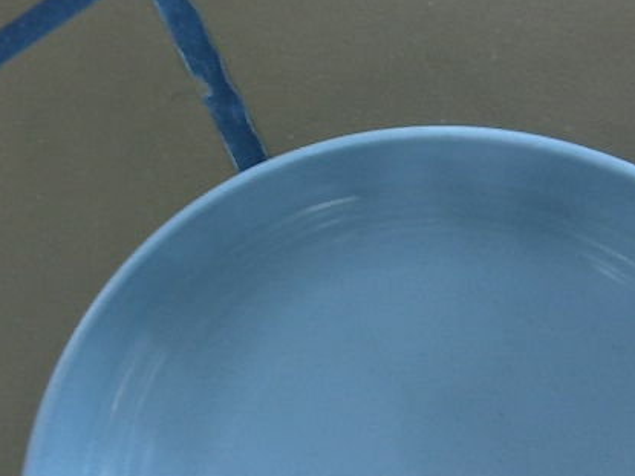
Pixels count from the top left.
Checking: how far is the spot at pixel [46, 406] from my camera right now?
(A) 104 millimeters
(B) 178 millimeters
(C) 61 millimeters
B

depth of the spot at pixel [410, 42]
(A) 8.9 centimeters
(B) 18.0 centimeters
B

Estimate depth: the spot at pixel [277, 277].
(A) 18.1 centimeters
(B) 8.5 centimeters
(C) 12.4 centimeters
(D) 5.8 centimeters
A

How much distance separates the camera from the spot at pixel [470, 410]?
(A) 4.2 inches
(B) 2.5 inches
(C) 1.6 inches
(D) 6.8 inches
D

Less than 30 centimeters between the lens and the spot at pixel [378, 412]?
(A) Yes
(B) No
A

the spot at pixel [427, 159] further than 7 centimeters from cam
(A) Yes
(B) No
A

